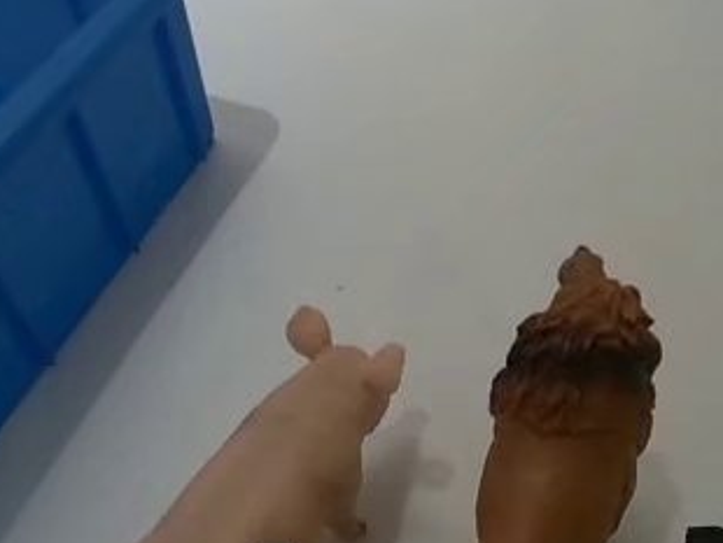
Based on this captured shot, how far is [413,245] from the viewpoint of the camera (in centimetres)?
29.1

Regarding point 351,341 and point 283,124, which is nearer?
point 351,341

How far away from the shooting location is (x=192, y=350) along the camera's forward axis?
10.63 inches

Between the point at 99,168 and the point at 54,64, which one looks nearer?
the point at 54,64

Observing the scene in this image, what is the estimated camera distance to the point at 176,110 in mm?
305

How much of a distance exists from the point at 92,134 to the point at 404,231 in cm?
9.6

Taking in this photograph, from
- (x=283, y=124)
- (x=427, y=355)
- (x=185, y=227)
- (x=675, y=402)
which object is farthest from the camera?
(x=283, y=124)

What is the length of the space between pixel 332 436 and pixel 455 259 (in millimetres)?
103

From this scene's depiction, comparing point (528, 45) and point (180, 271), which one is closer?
point (180, 271)

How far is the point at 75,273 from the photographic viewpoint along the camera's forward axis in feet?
0.892

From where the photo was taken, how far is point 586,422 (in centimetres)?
16.8

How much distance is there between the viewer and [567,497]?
0.533 ft

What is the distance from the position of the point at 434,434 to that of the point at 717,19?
0.751 ft

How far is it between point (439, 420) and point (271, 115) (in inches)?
5.88

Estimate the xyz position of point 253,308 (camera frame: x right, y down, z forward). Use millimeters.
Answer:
(-32, 11, 279)

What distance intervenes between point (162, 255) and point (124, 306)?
23 millimetres

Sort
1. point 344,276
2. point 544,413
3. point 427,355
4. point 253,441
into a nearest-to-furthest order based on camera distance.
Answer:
point 544,413 → point 253,441 → point 427,355 → point 344,276

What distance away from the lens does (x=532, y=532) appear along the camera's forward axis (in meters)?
0.160

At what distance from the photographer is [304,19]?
388mm

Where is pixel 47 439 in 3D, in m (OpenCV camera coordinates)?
(-0.083, 0.045, 0.253)

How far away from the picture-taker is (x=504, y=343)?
0.260 metres

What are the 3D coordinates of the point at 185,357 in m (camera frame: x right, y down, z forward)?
(-0.050, 0.025, 0.268)

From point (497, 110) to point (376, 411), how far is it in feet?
0.537
